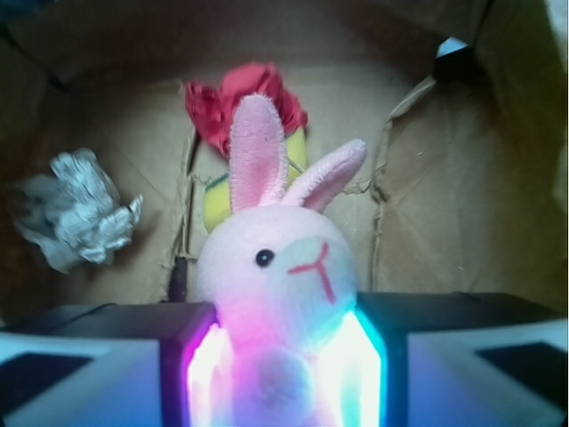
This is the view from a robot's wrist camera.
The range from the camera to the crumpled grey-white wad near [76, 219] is 13.3 cm.
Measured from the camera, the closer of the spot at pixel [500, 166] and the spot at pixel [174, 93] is the spot at pixel [500, 166].
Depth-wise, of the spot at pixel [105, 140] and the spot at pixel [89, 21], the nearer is the spot at pixel [89, 21].
